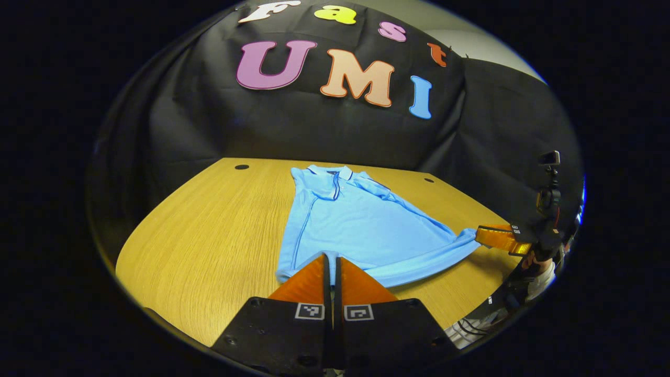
For this photo, is pixel 204,114 or pixel 285,205 closer to the camera? Format: JSON
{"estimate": "pixel 285,205"}
What distance separates pixel 263,231 from the camera? Use inches. Format: JSON
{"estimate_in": 9.9}
Say which is nearer to the lens: pixel 337,285 or pixel 245,158. Format: JSON
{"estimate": "pixel 337,285"}
If I'm looking through this camera, how far away is pixel 391,139? Use inches. Format: JSON
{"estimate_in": 28.8}
need distance pixel 287,68 to pixel 285,205
Use inches. Format: JSON
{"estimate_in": 23.7}
Is pixel 287,68 out past 10 inches from the camera? Format: JSON
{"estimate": true}
Based on this photo, what's the distance between pixel 204,114 and pixel 245,158? Use inches. Format: JSON
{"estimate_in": 12.1}
